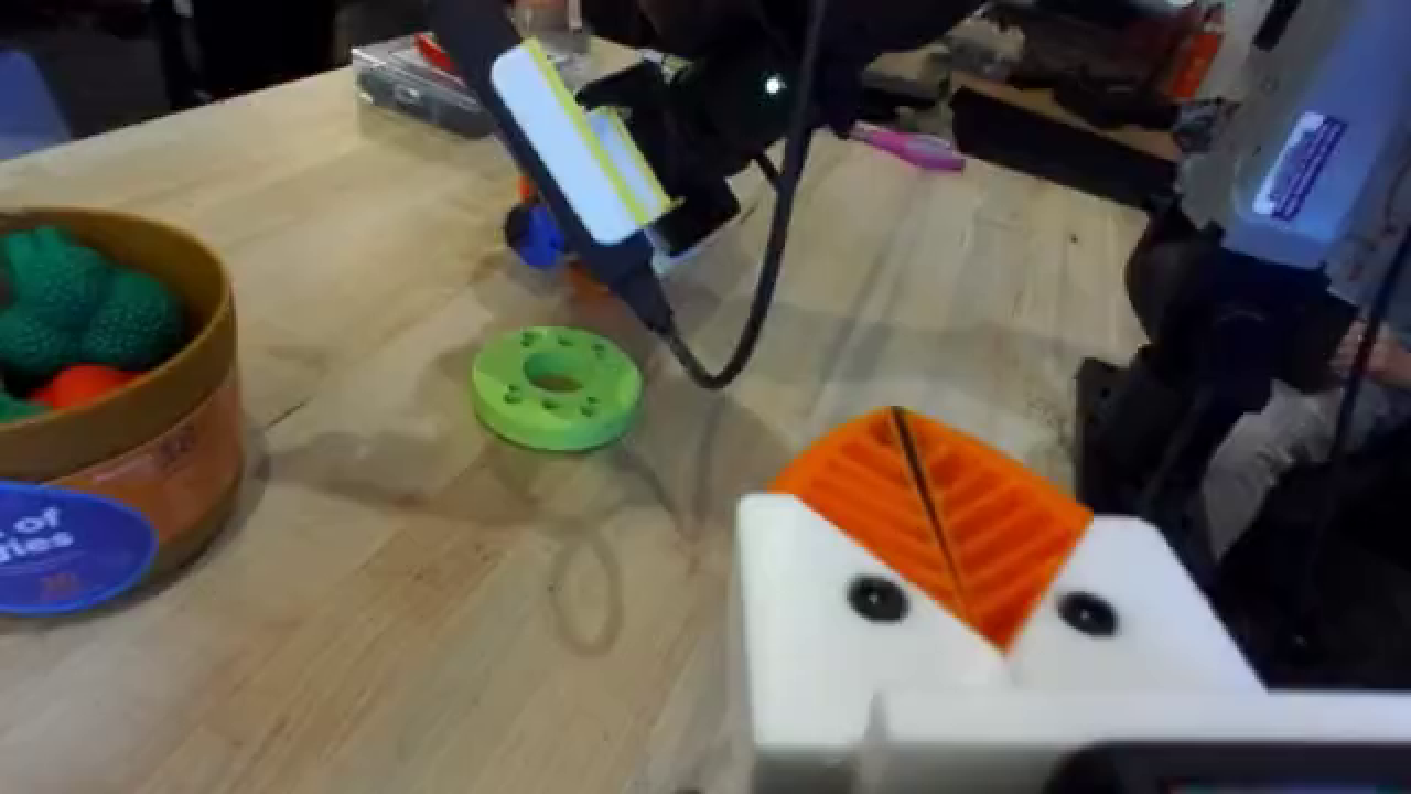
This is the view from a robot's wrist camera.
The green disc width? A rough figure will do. About 9 centimeters
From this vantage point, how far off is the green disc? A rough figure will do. About 44 centimeters
